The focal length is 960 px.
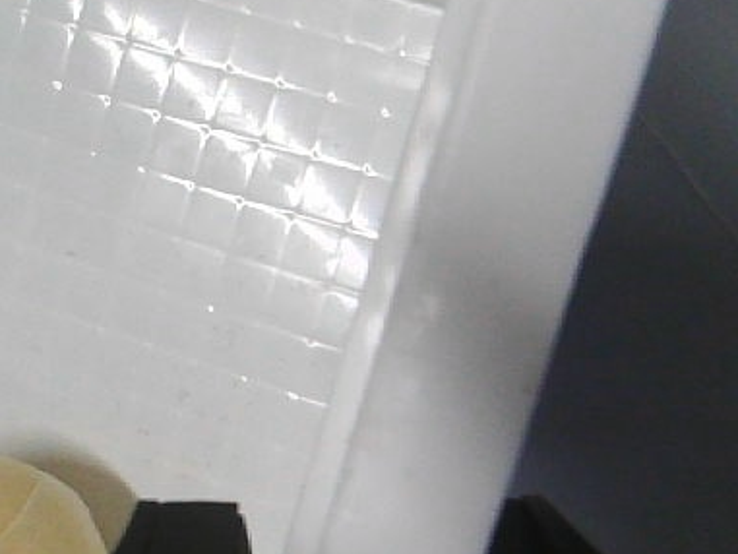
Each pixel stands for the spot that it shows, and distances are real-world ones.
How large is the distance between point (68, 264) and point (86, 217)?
0.018 m

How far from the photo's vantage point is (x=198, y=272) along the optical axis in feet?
1.008

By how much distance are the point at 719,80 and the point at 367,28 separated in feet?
0.344

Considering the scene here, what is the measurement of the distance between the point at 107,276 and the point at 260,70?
0.083 metres

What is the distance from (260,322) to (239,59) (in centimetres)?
8.3

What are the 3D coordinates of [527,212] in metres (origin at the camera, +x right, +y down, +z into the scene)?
(0.013, -0.005, 0.081)

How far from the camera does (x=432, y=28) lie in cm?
29.1

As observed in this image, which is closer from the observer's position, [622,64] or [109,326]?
[622,64]

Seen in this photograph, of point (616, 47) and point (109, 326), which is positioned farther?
point (109, 326)

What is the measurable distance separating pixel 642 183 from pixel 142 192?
0.156m

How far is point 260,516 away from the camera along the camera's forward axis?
0.309 meters

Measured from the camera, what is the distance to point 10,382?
0.320 meters

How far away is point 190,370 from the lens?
0.310m

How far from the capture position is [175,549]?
0.095 metres

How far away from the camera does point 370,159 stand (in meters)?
0.298

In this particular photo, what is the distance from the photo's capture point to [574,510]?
25.0 centimetres

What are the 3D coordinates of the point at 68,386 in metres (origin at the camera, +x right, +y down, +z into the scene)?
(-0.100, 0.037, 0.315)

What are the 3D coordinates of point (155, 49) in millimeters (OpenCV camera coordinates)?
(-68, -72, 306)

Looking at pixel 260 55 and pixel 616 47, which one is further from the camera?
pixel 260 55

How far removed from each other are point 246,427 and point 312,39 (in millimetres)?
124

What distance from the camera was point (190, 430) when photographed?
31.0 cm
